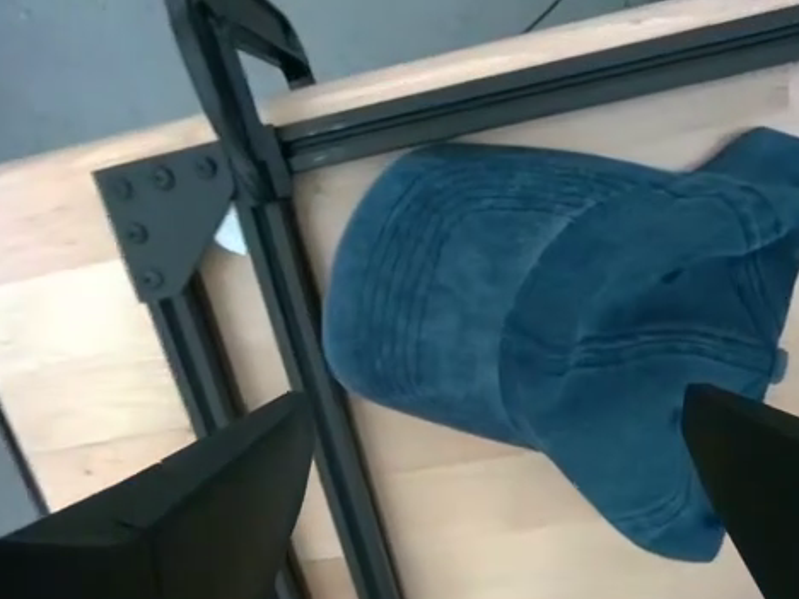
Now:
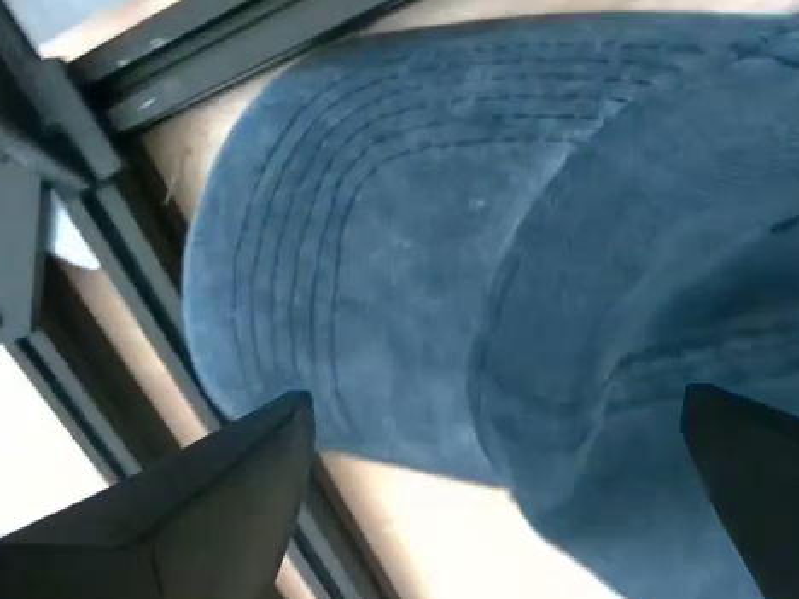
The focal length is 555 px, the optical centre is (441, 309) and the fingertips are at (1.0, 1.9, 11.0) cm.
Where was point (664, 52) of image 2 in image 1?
[617, 180]
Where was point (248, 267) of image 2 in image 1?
[378, 260]
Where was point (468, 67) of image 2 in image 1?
[516, 171]
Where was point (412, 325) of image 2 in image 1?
[474, 303]
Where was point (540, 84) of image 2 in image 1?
[554, 185]
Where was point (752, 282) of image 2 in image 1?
[648, 302]
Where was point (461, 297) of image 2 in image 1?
[505, 290]
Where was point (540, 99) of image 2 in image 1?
[554, 193]
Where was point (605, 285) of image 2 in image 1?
[580, 290]
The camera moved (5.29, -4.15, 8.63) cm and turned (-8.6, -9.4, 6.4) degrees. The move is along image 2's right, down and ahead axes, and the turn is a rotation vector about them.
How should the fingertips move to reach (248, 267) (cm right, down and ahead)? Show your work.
In image 1: (378, 260)
Lens distortion: small
Without the rotation = (378, 260) rotated by (8.6, 9.4, -6.4) degrees = (459, 177)
Disparity in x = 459 - 248 = 211 px
Pixels from centre = 459 - 441 = 18 px
Depth = (focal length * move right - pixels from centre * move ahead) / disparity = (555 * 5.29 - 18 * 8.63) / 211 = (2935.95 - 155.34) / 211 = 2780.61 / 211 = 13.2 cm
Right of the camera = (x - centre x) * depth / focal length = (248 - 441) * 13.2 / 555 = -4.6 cm
Down from the camera = (y - centre y) * depth / focal length = (267 - 309) * 13.2 / 555 = -1.0 cm
Offset = (right, down, depth) - fingertips = (-4.6, -1.0, 13.2) - (1.0, 1.9, 11.0) = (-5.6, -2.9, 2.2) cm
If I closed now, would that point be between the fingertips? no
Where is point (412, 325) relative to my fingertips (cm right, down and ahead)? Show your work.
In image 1: (474, 303)
Lens distortion: small
Without the rotation = (474, 303) rotated by (8.6, 9.4, -6.4) degrees = (563, 209)
Disparity in x = 563 - 412 = 151 px
Pixels from centre = 563 - 441 = 122 px
Depth = (focal length * move right - pixels from centre * move ahead) / disparity = (555 * 5.29 - 122 * 8.63) / 151 = (2935.95 - 1052.86) / 151 = 1883.09 / 151 = 12.5 cm
Right of the camera = (x - centre x) * depth / focal length = (412 - 441) * 12.5 / 555 = -0.7 cm
Down from the camera = (y - centre y) * depth / focal length = (325 - 309) * 12.5 / 555 = 0.4 cm
Offset = (right, down, depth) - fingertips = (-0.7, 0.4, 12.5) - (1.0, 1.9, 11.0) = (-1.7, -1.5, 1.5) cm
If I closed now, would that point be between the fingertips? no
